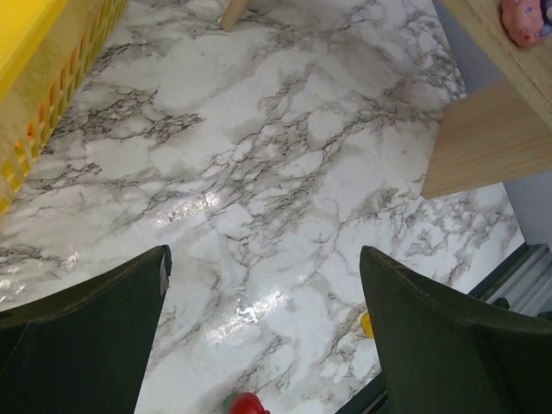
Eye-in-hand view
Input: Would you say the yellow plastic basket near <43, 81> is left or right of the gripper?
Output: Hmm, left.
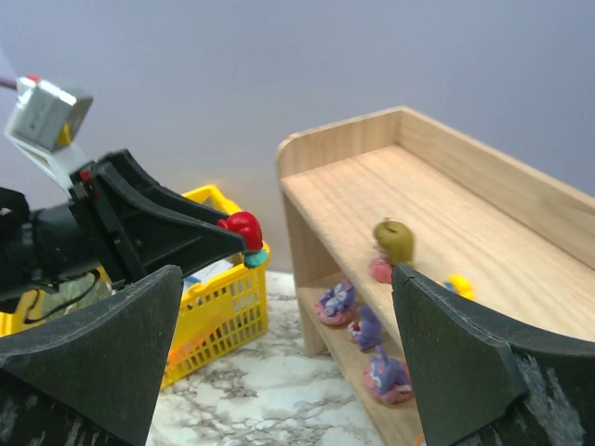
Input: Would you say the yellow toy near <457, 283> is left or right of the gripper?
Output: Hmm, right.
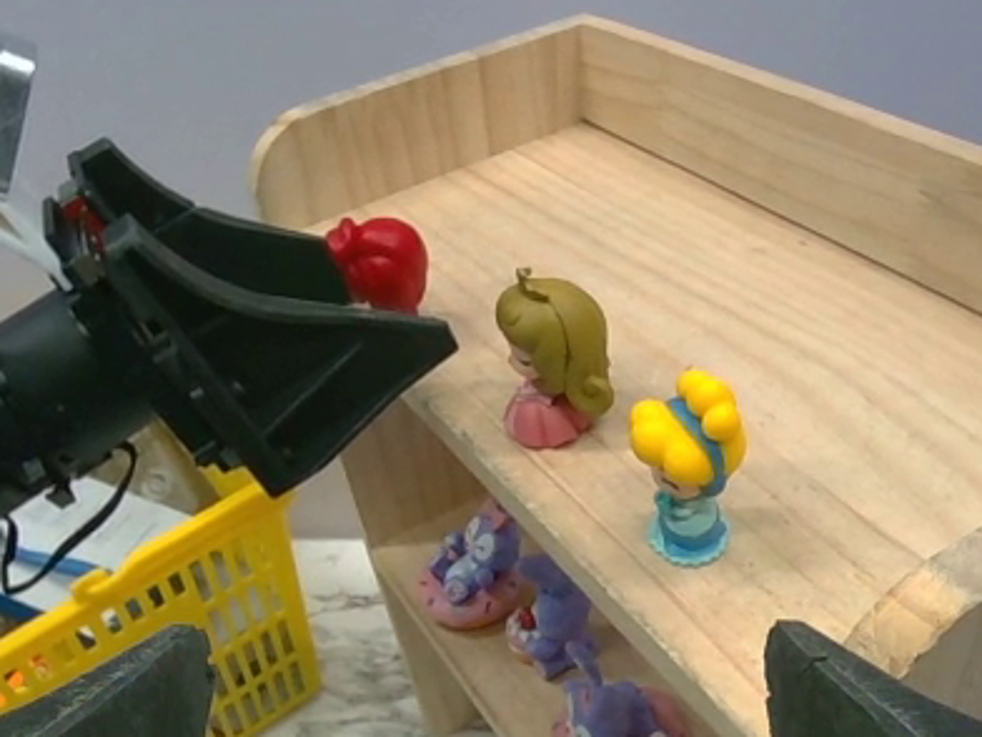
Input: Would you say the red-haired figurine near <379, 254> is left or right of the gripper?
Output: Hmm, left.
